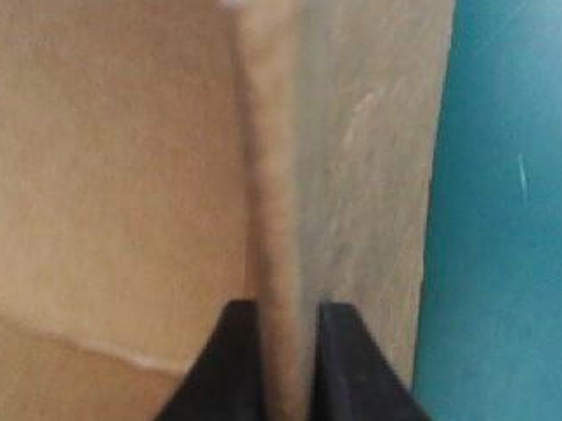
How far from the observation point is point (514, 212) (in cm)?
21.9

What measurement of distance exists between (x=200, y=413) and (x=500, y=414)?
0.155 m

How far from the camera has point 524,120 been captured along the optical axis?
0.216 metres

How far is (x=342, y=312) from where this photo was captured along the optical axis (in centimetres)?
11.5

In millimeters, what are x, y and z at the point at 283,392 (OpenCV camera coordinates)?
(0, 21, 103)

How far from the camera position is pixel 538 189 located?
8.54 inches

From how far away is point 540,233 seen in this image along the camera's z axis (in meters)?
0.218

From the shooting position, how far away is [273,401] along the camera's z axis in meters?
0.104

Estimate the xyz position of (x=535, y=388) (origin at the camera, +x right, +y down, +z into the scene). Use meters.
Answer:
(0.064, 0.045, 0.223)

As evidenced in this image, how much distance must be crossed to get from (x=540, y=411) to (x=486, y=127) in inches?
2.88

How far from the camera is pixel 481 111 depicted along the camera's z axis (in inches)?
8.61

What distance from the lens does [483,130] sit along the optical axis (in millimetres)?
219

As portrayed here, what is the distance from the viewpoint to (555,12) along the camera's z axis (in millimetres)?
210

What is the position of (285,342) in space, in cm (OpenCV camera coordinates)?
(0.0, 1.5, 10.1)
